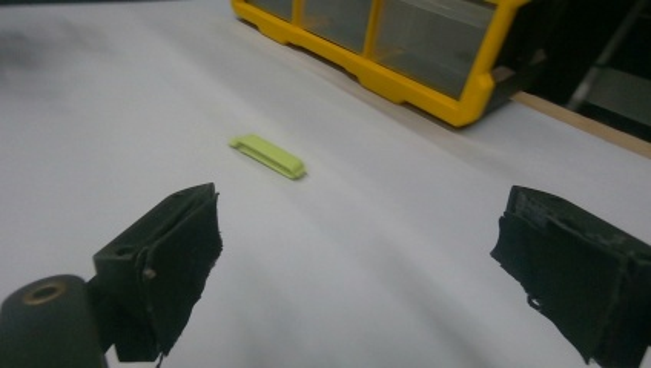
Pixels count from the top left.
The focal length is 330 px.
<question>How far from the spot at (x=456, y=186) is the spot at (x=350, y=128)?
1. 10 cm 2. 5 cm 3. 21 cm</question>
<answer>1. 10 cm</answer>
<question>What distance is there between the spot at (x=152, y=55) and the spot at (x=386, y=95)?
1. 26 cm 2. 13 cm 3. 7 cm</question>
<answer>1. 26 cm</answer>
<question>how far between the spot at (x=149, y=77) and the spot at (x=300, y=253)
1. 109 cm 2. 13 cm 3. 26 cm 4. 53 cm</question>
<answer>3. 26 cm</answer>
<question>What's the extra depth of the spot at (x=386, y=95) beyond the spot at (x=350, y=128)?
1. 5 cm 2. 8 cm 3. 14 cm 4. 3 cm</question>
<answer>1. 5 cm</answer>
